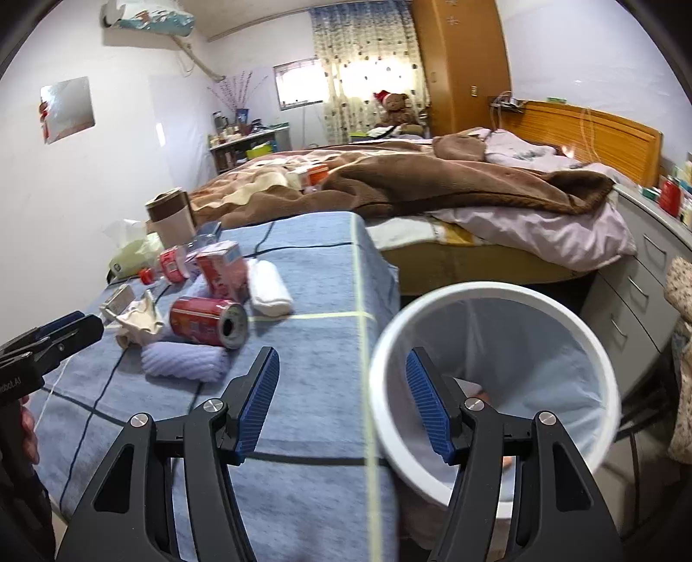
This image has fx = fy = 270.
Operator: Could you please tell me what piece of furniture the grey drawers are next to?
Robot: The bed
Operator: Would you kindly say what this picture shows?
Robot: It shows a bedroom seen from behind a black gripper, with a cluttered cloth-covered surface and a lined bin in front of an unmade bed.
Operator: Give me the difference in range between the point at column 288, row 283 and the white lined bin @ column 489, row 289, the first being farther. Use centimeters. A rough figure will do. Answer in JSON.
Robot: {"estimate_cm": 8}
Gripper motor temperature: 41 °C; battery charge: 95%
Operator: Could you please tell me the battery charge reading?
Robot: 95%
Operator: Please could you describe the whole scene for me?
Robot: A black two-fingered gripper is in the foreground of a bedroom, facing a surface covered in blue-grey cloth with cans, packaging and other small items on it. A round white bin with a liner stands to the right of that surface. Behind them are a bed with rumpled blankets, a wooden headboard, a wardrobe and a curtained window.
